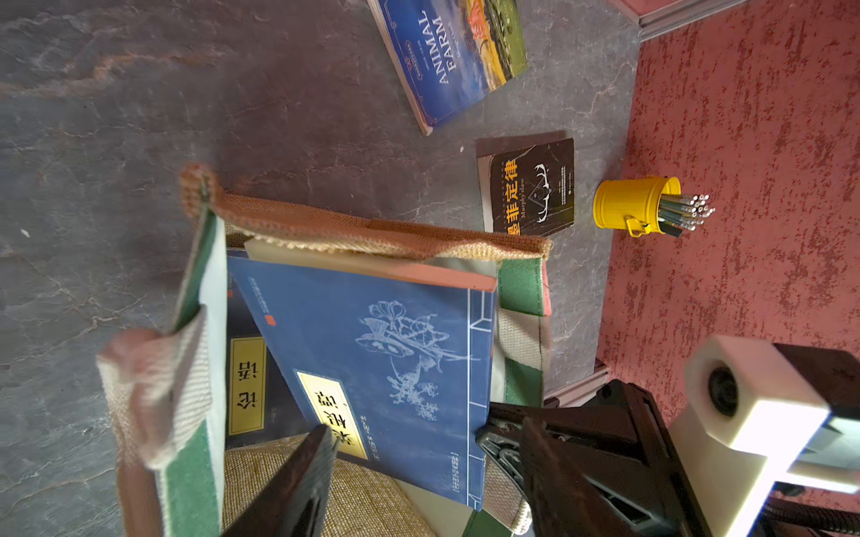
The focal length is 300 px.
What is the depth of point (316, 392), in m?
0.204
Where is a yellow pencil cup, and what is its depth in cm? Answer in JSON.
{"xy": [628, 198], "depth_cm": 56.1}
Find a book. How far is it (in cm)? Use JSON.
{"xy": [455, 45], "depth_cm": 37.4}
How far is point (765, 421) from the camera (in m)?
0.111
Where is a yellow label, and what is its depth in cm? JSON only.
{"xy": [324, 390], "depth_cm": 19.9}
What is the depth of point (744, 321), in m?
0.548
